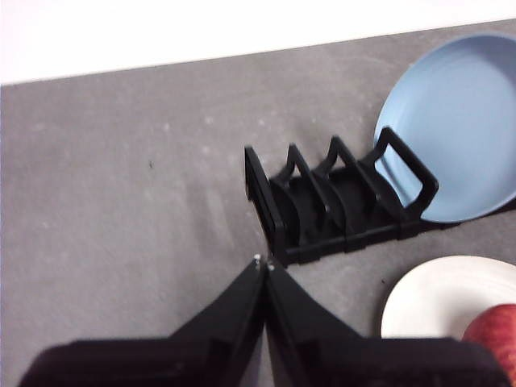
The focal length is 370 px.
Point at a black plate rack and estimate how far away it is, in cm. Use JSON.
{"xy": [328, 210], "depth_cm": 35.4}
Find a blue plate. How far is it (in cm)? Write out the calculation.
Pixel: (450, 106)
Opposite edges: (445, 45), (445, 222)
Apparent size = 222 - 45 = 177 px
Actual size ≈ 19.9 cm
Depth = focal length * actual size / apparent size = 370 * 19.9 / 177 = 41.6 cm
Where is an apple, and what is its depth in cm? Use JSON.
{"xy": [493, 328], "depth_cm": 28.1}
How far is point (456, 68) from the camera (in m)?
0.41
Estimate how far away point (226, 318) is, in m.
0.09
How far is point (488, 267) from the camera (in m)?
0.37
